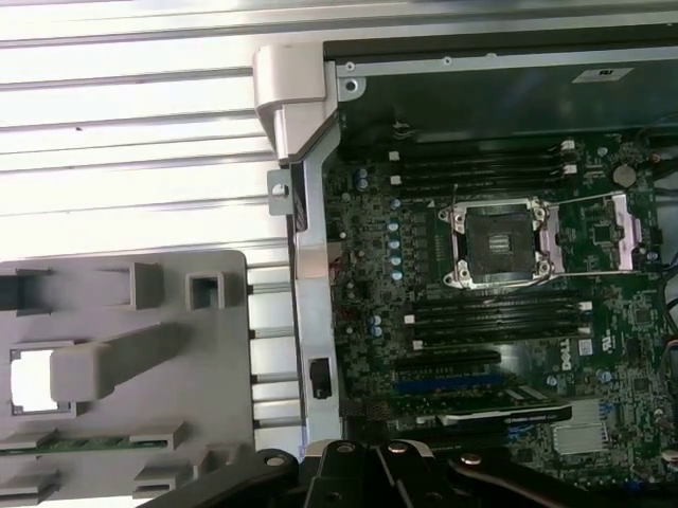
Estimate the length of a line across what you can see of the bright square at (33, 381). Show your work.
Physical size ≈ 5.1 cm
Opposite edges: (31, 351), (36, 412)
Size in the image = √((36 - 31)² + (412 - 351)²) = 61 px
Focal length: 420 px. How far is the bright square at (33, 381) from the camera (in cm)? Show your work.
Depth = focal length × physical size / size in the image = 420 × 5.1 / 61 = 35.1 cm
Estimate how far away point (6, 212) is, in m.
0.371
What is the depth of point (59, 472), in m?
0.357
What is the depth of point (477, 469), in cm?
10.5
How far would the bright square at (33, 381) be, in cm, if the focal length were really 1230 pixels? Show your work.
Depth = focal length × physical size / size in the image = 1230 × 5.1 / 61 = 102.8 cm
